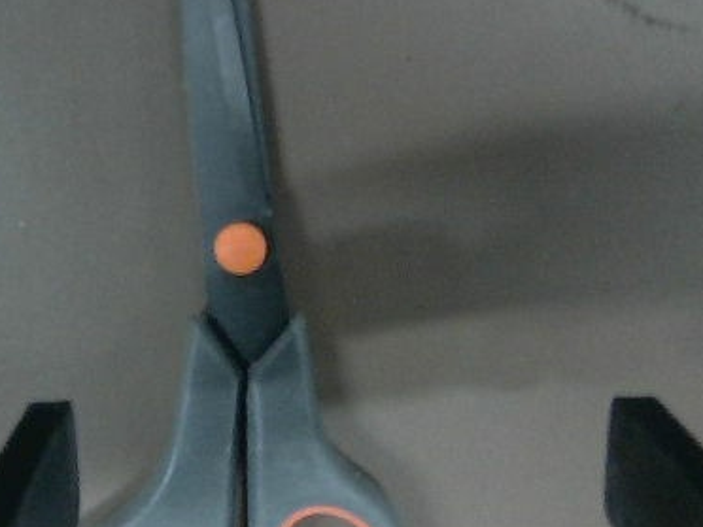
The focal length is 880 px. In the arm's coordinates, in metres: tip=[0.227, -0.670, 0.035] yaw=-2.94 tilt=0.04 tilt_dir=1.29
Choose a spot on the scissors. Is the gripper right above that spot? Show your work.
Scissors: at (242, 318)
Spot straight below the gripper: (338, 366)
Offset right in the picture ≈ -0.019 m
Offset up in the picture ≈ 0.013 m
Picture right, in the arm's axes = (cos(yaw), sin(yaw)) = (cos(-2.94), sin(-2.94)) = (-0.980, -0.200)
Picture up, in the arm's axes = (-sin(yaw), cos(yaw)) = (0.200, -0.980)
Move = offset right * picture right + offset up * picture up = -0.019 * (-0.980, -0.200) + 0.013 * (0.200, -0.980) = (0.021, -0.009) m
Goal = tip + move = (0.227, -0.670) + (0.021, -0.009) = (0.248, -0.679) m
Length of the move = sqrt(0.021^2 + (-0.009)^2) = 0.023 m
Lined up (within 0.02 m)? 0.023 >= 0.02, so no
